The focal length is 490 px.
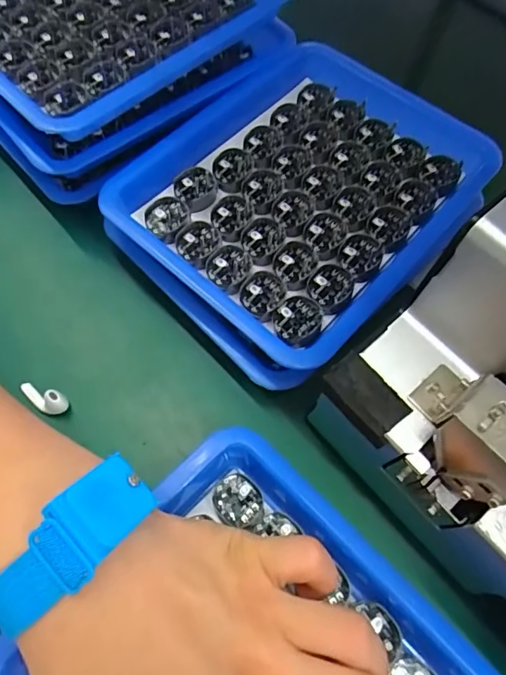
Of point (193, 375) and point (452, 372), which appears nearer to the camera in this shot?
point (452, 372)

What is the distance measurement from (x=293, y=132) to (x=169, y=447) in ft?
0.736

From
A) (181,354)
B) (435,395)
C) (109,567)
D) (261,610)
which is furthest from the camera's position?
(181,354)

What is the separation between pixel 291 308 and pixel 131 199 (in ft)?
0.414

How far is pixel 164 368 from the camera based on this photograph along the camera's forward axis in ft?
1.020

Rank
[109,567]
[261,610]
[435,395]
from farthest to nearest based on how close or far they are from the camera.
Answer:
[435,395]
[261,610]
[109,567]

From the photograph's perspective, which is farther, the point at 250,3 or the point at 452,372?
the point at 250,3

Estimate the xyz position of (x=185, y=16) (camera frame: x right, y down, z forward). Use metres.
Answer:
(-0.047, -0.221, 0.328)

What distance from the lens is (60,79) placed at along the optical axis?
0.985ft

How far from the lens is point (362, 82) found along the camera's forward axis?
13.84 inches

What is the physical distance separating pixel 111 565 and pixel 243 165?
24.7cm

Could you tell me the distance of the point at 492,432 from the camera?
0.648 feet

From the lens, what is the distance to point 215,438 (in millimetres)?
267

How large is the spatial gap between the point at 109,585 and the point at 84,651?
2.0cm

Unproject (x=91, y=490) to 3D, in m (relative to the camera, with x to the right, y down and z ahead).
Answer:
(-0.057, 0.053, 0.171)

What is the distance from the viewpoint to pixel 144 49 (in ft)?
1.032

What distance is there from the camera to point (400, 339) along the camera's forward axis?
0.235 m

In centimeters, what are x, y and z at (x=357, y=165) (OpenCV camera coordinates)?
(6.9, -11.4, 32.2)

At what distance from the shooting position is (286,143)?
1.080 feet

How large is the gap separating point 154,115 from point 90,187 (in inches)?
2.58

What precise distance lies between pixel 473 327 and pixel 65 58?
299mm

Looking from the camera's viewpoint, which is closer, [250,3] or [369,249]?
[369,249]

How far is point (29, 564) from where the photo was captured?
6.42 inches
